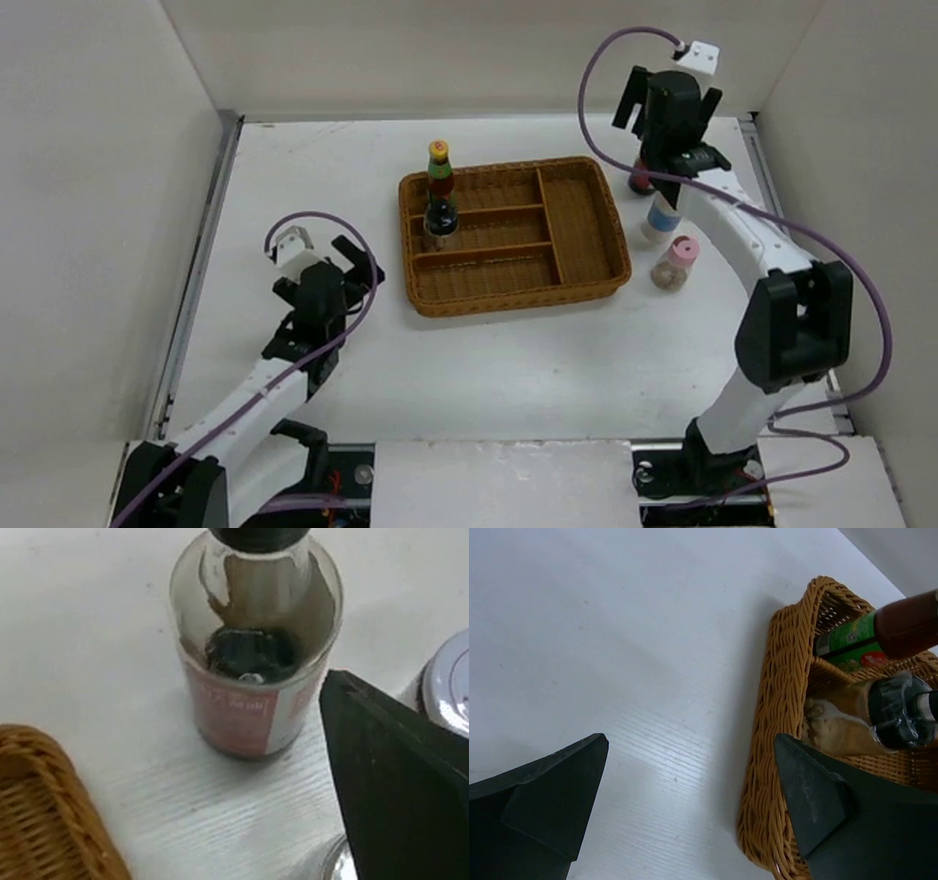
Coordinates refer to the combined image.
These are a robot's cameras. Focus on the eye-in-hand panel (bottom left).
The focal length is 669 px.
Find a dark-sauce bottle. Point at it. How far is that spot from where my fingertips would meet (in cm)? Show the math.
Where the fingertips would meet: pixel (138, 691), depth ≈ 14.9 cm
Dark-sauce bottle: pixel (258, 600), depth ≈ 20.7 cm
Forward = object depth − fingertip depth = 20.7 − 14.9 = 5.8 cm
Right of the fingertips ≈ 3.5 cm
Down from the fingertips ≈ -2.1 cm
Distance = √(forward² + right² + down²) = √(5.8² + 3.5² + (-2.1)²) = 7.1 cm
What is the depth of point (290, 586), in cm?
20.2
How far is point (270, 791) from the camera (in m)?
0.373
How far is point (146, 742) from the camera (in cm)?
39.1
